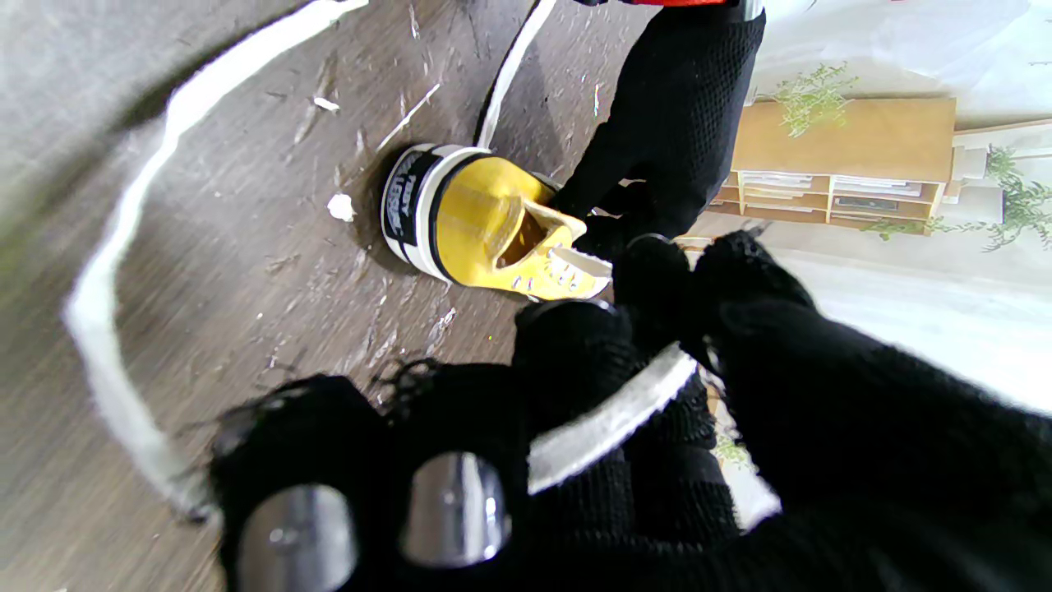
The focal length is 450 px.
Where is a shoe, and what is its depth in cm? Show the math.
Pixel: (472, 228)
Opposite edges: (383, 200), (579, 236)
Apparent size = √((579 - 383)² + (236 - 200)²) = 199 px
Physical size ≈ 10.0 cm
Distance = focal length × physical size / apparent size = 450 × 10.0 / 199 = 22.6 cm
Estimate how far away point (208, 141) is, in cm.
14.7
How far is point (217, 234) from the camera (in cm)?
15.6
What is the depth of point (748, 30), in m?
0.184
